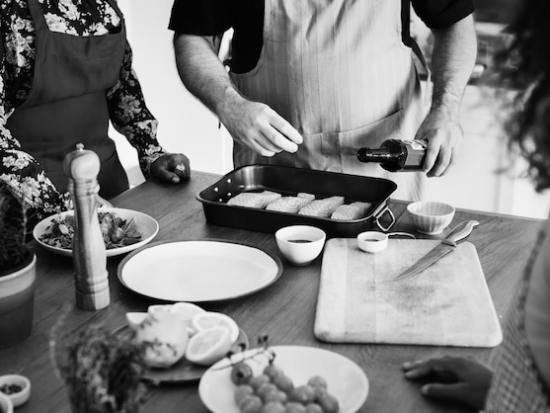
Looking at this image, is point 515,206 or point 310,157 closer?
point 310,157

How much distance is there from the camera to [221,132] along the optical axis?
4.60 metres

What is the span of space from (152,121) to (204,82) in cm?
45

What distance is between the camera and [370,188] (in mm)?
2019

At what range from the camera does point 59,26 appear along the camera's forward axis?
94.3 inches

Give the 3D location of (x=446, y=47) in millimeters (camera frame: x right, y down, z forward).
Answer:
(559, -516, 2372)

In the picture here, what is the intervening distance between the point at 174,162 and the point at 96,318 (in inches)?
34.6

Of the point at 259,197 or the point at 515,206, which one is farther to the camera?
the point at 515,206

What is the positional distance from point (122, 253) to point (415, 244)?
0.70 meters

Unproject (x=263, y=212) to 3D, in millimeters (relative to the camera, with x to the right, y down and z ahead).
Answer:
(-30, 16, 1836)

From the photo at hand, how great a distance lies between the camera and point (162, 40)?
447 cm

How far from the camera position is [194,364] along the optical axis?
4.19 ft

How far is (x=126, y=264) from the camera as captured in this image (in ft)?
5.42

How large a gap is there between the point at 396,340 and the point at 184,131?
3482 mm

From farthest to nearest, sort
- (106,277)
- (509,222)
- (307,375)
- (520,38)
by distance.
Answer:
(509,222), (106,277), (307,375), (520,38)

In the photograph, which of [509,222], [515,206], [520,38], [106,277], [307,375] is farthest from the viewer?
[515,206]

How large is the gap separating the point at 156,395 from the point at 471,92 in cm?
295

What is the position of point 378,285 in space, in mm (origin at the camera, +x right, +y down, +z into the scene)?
(222, 168, 1557)

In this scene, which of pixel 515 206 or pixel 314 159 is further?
pixel 515 206

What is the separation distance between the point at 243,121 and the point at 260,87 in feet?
1.01

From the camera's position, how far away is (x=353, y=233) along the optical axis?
1.79 m

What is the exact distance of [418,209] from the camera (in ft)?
6.30

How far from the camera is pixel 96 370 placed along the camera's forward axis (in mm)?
919
